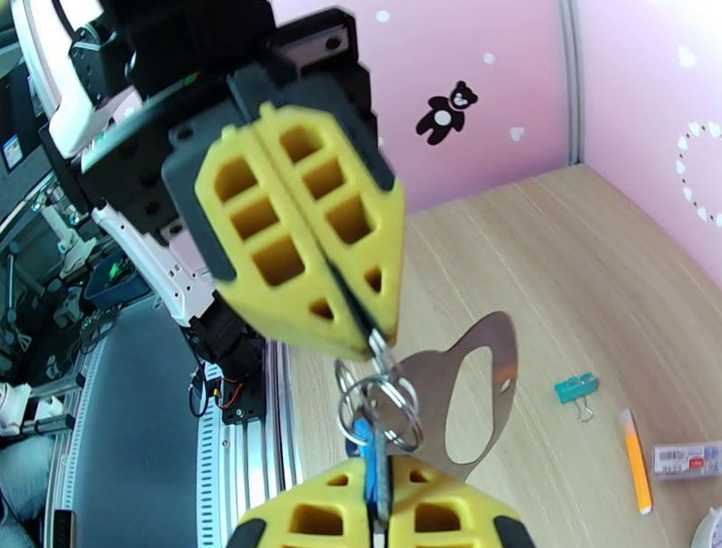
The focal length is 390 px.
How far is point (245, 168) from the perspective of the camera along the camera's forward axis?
88mm

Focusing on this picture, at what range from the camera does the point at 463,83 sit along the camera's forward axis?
0.677 metres

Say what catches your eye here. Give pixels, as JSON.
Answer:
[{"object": "blue key", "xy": [367, 450]}]

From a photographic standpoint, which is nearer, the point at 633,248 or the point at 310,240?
the point at 310,240

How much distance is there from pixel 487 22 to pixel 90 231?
1.384 meters

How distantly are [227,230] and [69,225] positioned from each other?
4.555 ft

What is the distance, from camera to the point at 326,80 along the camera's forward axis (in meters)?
0.093

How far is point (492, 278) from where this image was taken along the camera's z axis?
0.569 m

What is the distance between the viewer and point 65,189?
0.308 metres

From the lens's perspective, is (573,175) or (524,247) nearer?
(524,247)

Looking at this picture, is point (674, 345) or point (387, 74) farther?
point (387, 74)

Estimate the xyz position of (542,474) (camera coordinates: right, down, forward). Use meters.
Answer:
(0.196, 0.218, 0.336)

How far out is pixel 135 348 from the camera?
2.247ft

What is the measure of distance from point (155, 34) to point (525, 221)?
2.199 ft

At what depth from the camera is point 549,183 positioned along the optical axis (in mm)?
713

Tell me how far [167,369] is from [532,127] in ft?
2.974

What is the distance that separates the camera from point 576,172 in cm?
72.1

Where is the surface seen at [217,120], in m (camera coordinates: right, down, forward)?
(-0.038, -0.041, 0.091)
